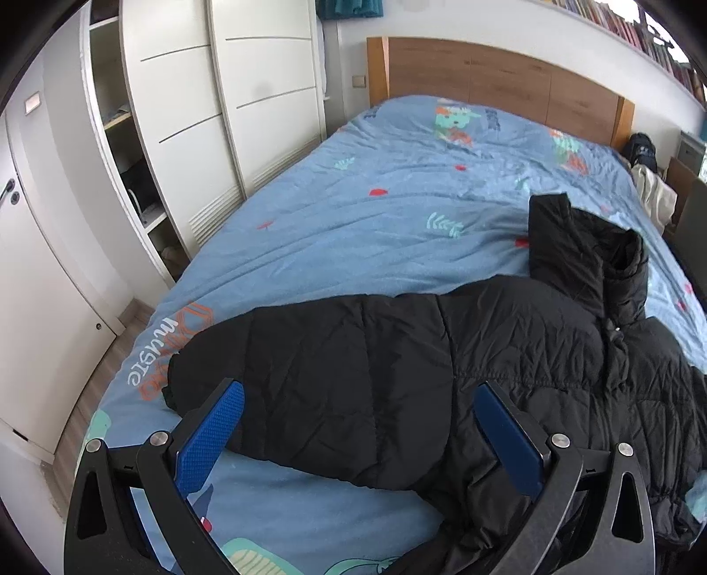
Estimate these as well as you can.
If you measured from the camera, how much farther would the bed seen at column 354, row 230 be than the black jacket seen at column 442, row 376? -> The difference in camera distance, the bed seen at column 354, row 230 minus the black jacket seen at column 442, row 376, is 236mm.
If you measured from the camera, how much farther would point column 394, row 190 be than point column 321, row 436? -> The difference in camera distance, point column 394, row 190 minus point column 321, row 436, is 379mm.
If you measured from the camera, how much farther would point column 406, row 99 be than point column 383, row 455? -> The difference in camera distance, point column 406, row 99 minus point column 383, row 455, is 869mm.
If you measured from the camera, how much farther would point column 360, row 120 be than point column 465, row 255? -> The difference in camera distance, point column 360, row 120 minus point column 465, row 255, is 600mm.
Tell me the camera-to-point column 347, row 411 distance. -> The depth of point column 347, row 411 is 244mm.
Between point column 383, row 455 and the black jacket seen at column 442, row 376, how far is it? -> Taking depth into account, the black jacket seen at column 442, row 376 and point column 383, row 455 are 99mm apart.
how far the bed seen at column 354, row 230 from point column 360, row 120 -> A straight line from the bed seen at column 354, row 230 to point column 360, row 120 would be 871mm long.
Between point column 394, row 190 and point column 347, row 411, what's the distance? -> distance from point column 394, row 190 to point column 347, row 411 is roughly 528mm
